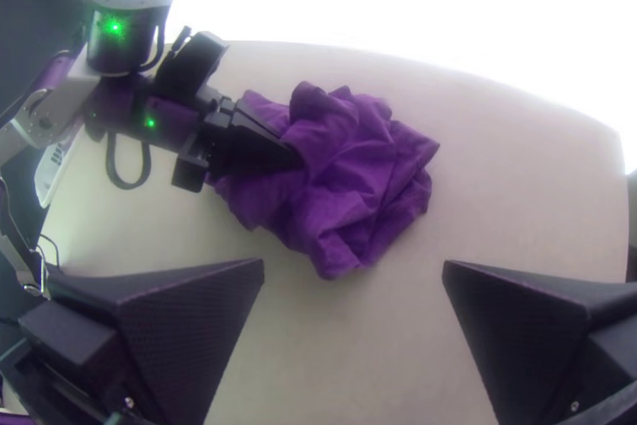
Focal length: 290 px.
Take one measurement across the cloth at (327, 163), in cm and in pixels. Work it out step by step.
Physical size ≈ 19.8 cm
Opposite edges: (279, 238), (371, 97)
Apparent size = √((371 − 279)² + (238 − 97)²) = 168 px
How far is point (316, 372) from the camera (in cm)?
27.6
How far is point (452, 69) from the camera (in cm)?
42.4
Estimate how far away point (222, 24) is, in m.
0.786
